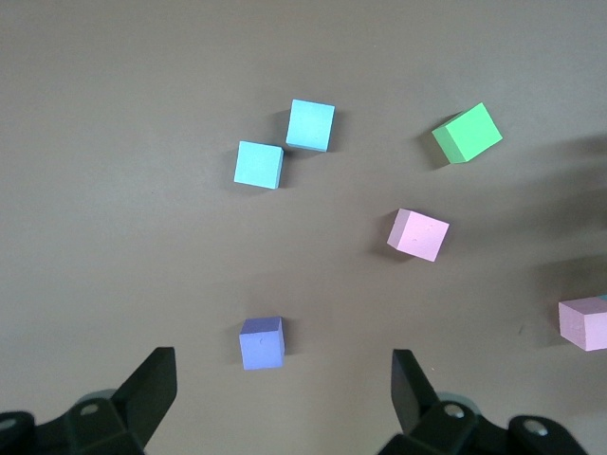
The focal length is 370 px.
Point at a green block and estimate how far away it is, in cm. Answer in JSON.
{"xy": [470, 132], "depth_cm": 51.3}
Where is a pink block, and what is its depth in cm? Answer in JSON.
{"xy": [418, 234], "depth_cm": 53.2}
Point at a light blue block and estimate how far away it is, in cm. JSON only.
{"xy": [310, 120], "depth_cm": 51.6}
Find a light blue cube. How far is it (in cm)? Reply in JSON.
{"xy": [262, 341], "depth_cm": 56.2}
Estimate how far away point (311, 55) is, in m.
0.560
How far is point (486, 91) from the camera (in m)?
0.566
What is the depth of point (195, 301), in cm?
61.5
